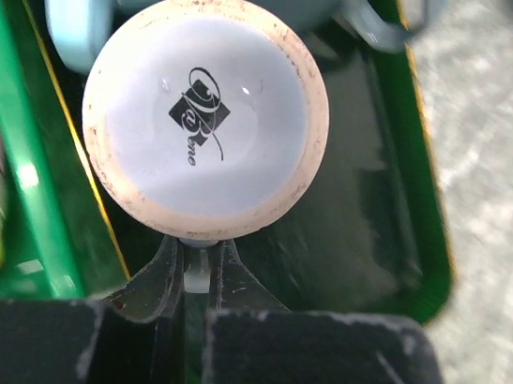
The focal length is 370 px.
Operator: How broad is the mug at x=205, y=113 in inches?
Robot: 2.6 inches
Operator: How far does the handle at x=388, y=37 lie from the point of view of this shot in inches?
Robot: 7.3 inches
